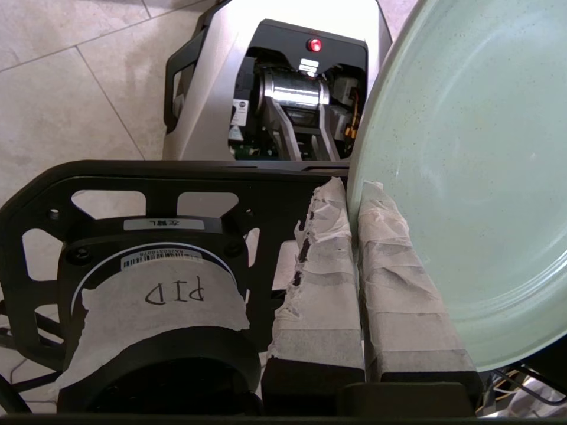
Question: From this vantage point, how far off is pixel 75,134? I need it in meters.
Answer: 1.028

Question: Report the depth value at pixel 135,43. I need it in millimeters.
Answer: 961

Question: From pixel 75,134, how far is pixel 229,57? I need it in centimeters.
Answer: 49.2

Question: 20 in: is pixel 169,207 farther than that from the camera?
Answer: no

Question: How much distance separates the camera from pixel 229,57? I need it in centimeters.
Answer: 79.6

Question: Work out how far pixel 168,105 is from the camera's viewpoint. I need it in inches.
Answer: 33.6

